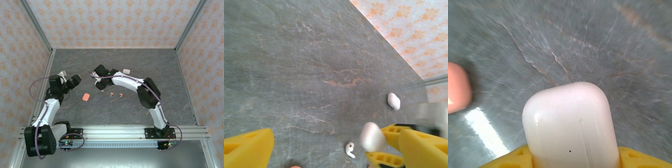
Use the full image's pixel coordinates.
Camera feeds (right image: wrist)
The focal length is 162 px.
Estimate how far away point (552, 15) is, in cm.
15.7
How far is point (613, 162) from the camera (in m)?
0.074
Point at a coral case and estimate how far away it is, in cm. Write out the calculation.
Position in the image: (456, 93)
Edges: (459, 65), (459, 110)
Apparent size = 110 - 65 = 45 px
Physical size ≈ 4.0 cm
Distance = focal length * physical size / apparent size = 162 * 4.0 / 45 = 14.4 cm
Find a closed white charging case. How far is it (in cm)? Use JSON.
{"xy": [572, 137], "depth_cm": 7.3}
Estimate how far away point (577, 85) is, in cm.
7.8
